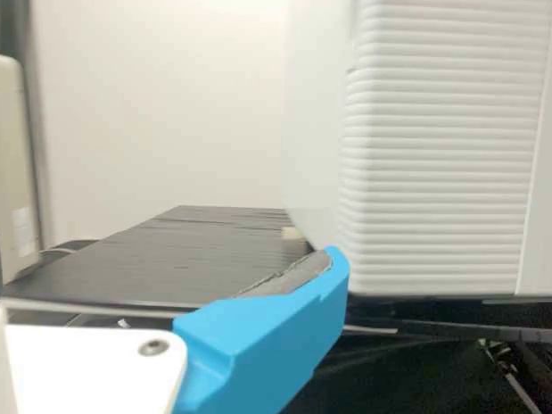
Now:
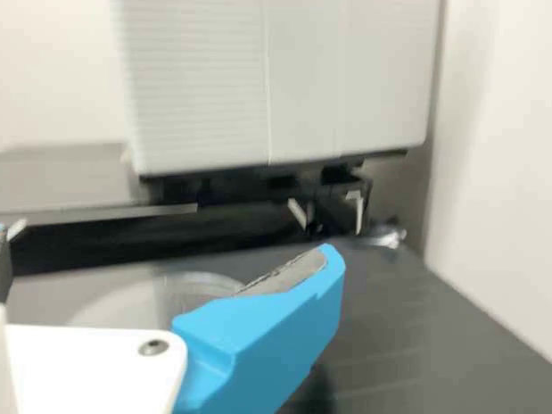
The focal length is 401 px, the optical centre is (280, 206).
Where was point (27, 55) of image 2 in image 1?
[198, 122]
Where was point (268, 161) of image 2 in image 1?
[514, 293]
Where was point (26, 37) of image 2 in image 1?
[200, 106]
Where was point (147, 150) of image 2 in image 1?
[366, 268]
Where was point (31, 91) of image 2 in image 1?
[197, 154]
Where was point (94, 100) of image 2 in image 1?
[250, 166]
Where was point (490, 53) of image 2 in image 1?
out of view
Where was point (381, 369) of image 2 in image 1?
out of view
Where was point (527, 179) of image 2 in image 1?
out of view
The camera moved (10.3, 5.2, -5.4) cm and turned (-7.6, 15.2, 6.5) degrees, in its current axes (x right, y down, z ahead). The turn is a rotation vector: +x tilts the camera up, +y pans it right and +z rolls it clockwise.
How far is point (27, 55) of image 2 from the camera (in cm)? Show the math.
Match in image 1: (198, 122)
Lens distortion: small
Without the rotation = (198, 122) rotated by (7.6, -15.2, -6.5) degrees = (58, 70)
Disparity in x = 58 - 27 = 31 px
Pixels from centre = 58 - 280 = -222 px
Depth = (focal length * move right - pixels from centre * move ahead) / disparity = (401 * 10.3 - (-222) * (-5.4)) / 31 = (4130.3 - 1198.8) / 31 = 2931.5 / 31 = 94.6 cm
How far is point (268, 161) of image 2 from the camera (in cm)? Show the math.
Match in image 1: (514, 293)
Lens distortion: small
Without the rotation = (514, 293) rotated by (7.6, -15.2, -6.5) degrees = (390, 214)
Disparity in x = 390 - 268 = 122 px
Pixels from centre = 390 - 280 = 110 px
Depth = (focal length * move right - pixels from centre * move ahead) / disparity = (401 * 10.3 - 110 * (-5.4)) / 122 = (4130.3 - (-594)) / 122 = 4724.3 / 122 = 38.7 cm
